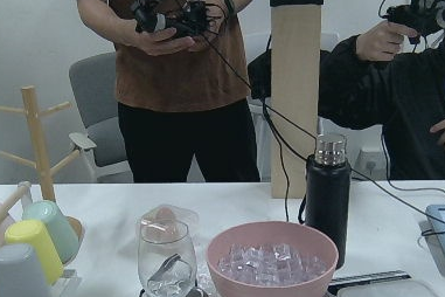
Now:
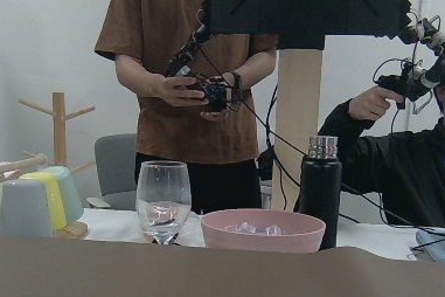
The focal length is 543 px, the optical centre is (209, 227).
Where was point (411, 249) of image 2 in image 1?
[422, 231]
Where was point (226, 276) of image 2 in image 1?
out of view
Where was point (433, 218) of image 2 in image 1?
[439, 156]
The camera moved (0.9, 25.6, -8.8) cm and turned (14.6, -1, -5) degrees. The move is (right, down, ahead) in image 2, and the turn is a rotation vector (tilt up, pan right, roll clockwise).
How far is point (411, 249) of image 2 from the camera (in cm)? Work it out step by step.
Match in image 1: (422, 231)
Lens distortion: small
Corrected for the turn = (422, 231) rotated by (-14.6, 1, 5) degrees = (434, 393)
Shift in y = 393 - 249 = 144 px
Pixels from centre = 393 - 227 = 166 px
Depth = (focal length * move down - pixels from centre * move ahead) / shift = (543 * 25.6 - 166 * (-8.8)) / 144 = (13900.8 - (-1460.8)) / 144 = 15361.6 / 144 = 106.7 cm
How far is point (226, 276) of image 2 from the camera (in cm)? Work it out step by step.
Match in image 1: out of view, so can't triangulate
Depth by eye ~ 56.2 cm
